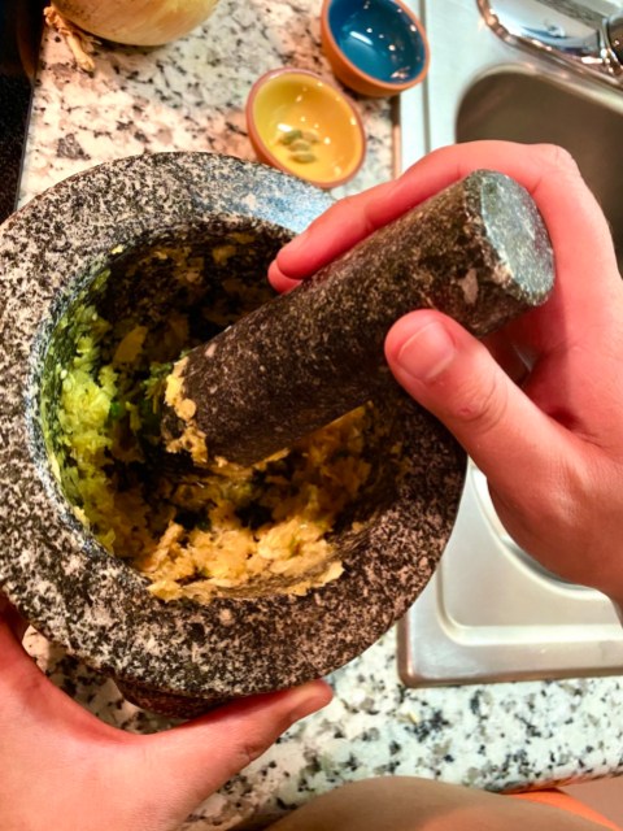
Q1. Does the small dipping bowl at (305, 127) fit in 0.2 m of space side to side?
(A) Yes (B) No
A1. A

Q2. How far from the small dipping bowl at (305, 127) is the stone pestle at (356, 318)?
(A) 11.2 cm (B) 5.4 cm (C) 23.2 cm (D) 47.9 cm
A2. C

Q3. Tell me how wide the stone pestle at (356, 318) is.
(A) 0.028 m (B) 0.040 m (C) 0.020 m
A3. B

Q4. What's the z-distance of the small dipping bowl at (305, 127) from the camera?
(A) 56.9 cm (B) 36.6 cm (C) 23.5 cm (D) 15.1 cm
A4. A

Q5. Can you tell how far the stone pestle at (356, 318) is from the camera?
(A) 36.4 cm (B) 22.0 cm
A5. A

